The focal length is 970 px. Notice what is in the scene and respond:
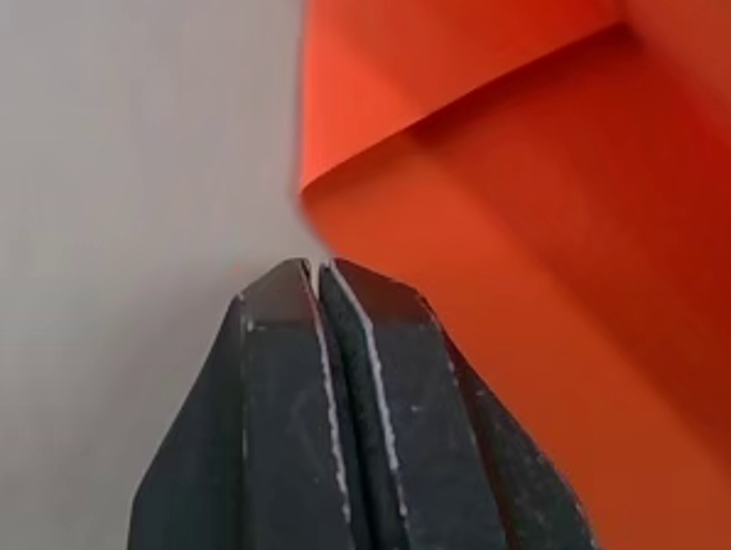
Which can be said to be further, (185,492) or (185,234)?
(185,234)

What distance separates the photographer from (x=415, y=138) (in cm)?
12.4

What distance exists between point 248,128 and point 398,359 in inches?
2.17

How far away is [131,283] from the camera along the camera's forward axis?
0.342 ft

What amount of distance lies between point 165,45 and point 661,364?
0.07 meters

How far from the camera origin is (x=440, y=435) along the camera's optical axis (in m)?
0.07

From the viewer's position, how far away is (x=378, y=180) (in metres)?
0.12

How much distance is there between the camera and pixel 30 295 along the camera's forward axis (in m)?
0.10

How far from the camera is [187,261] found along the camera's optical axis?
0.11 m

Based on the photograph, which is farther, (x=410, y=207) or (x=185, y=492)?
(x=410, y=207)

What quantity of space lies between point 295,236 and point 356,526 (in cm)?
5.9

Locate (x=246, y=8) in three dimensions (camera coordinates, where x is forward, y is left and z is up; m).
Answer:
(0.127, 0.016, 0.036)

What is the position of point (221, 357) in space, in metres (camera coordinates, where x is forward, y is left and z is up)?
(0.075, 0.011, -0.006)

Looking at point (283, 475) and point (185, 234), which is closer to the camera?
point (283, 475)

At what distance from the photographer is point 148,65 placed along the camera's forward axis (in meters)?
0.12

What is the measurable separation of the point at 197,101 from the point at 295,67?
0.01 m

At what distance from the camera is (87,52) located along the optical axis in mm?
115

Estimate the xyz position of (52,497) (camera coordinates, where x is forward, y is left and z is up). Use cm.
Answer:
(9.1, 3.0, -2.2)

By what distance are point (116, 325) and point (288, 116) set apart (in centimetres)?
3.6

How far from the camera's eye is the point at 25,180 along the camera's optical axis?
0.10 meters

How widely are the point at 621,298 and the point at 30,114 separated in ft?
0.25
